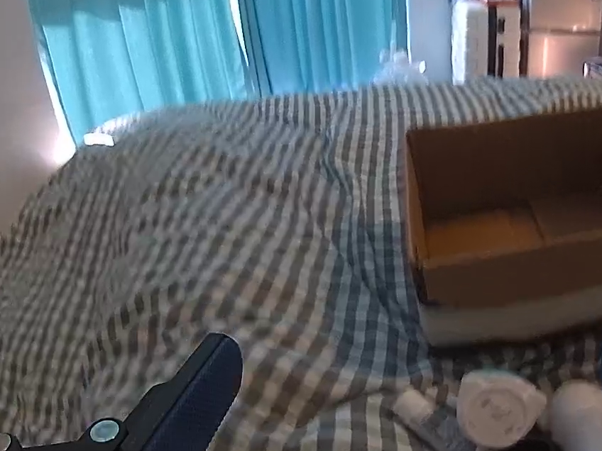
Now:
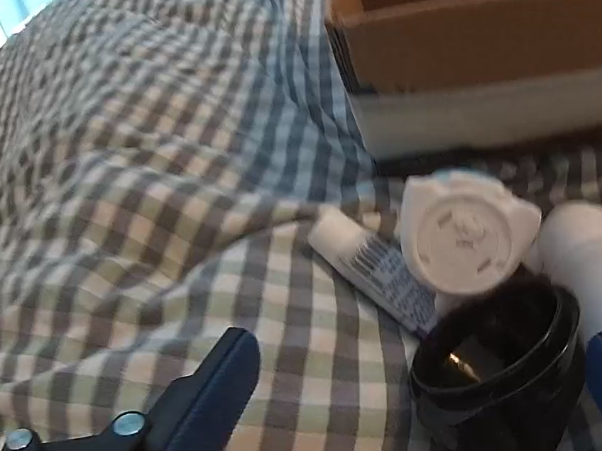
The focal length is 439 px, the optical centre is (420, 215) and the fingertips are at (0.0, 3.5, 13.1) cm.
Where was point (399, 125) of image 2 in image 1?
[453, 325]
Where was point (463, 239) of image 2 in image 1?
[496, 414]
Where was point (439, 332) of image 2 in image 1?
out of view
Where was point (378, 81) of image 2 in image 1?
[442, 299]
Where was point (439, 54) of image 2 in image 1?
[486, 285]
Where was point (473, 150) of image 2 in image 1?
[505, 342]
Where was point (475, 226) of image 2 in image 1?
[504, 407]
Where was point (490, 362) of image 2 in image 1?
out of view
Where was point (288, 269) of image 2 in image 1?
[379, 426]
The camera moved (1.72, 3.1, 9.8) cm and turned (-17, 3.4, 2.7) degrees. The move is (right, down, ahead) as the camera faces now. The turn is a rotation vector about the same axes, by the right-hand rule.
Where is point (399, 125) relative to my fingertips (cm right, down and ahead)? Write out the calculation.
Match in image 1: (453, 325)
Lens distortion: too large to triangulate
Depth by eye: about 22.0 cm
Right of the camera = (x - centre x) * depth / focal length = (399 - 420) * 22.0 / 439 = -1.1 cm
Down from the camera = (y - centre y) * depth / focal length = (125 - 215) * 22.0 / 439 = -4.5 cm
Offset = (right, down, depth) - fingertips = (-1.1, -4.5, 22.0) - (0.0, 3.5, 13.1) = (-1.1, -8.0, 8.9) cm
Would closing now pinch that exact spot? no
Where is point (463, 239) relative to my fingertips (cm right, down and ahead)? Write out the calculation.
Match in image 1: (496, 414)
Lens distortion: too large to triangulate
Depth by eye: about 15.8 cm
Right of the camera = (x - centre x) * depth / focal length = (463 - 420) * 15.8 / 439 = 1.5 cm
Down from the camera = (y - centre y) * depth / focal length = (239 - 215) * 15.8 / 439 = 0.9 cm
Offset = (right, down, depth) - fingertips = (1.5, 0.9, 15.8) - (0.0, 3.5, 13.1) = (1.5, -2.6, 2.7) cm
Would closing now pinch that exact spot? no
